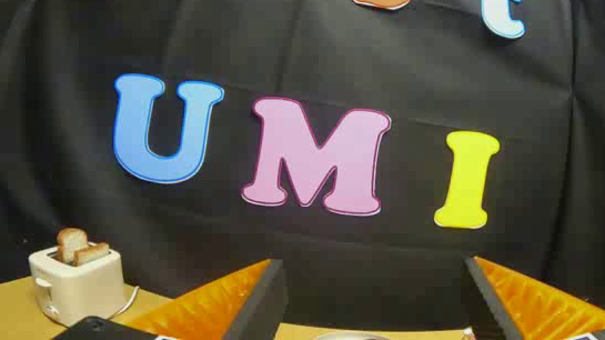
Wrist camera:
> How far is the surface at x=201, y=93 from me, looking through this camera? Report lengths in m.
~0.879 metres
> How far is the surface at x=159, y=58 from me, looking through this camera? Report lengths in m.
~0.888 metres
> How far is the surface at x=98, y=183 from me, looking through this camera? Report lengths in m.
~0.899 metres
> How far is the surface at x=354, y=115 from me, looking through this camera? Report lengths in m.
~0.859 metres
> How far is the surface at x=541, y=217 from me, looking through this camera? Report lengths in m.
~0.832 metres
> How far is the surface at x=242, y=37 from me, looking through this camera? Report lengths in m.
~0.878 metres
> Depth of the surface at x=581, y=53 from the viewer? Report lengths in m.
~0.807 metres
> how far the surface at x=354, y=115 from the surface at x=201, y=93
Report lengths in m.
~0.390 metres
